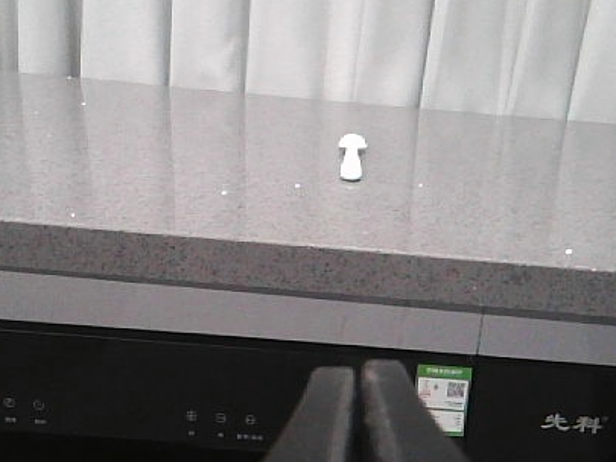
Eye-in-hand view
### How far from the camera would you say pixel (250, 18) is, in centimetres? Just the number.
114.1

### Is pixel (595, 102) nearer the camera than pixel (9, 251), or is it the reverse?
pixel (9, 251)

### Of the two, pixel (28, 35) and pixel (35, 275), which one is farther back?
pixel (28, 35)

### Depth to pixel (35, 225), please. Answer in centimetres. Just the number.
58.4

